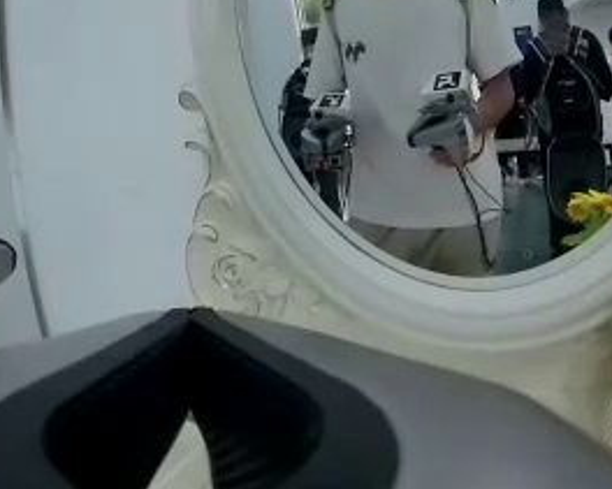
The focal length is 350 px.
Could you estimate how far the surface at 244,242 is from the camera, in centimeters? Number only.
41.9
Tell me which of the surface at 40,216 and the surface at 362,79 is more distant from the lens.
surface at 40,216
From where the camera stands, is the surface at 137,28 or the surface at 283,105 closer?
surface at 283,105
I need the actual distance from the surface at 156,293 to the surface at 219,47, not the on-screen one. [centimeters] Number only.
45.9
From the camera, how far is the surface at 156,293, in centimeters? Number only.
61.8
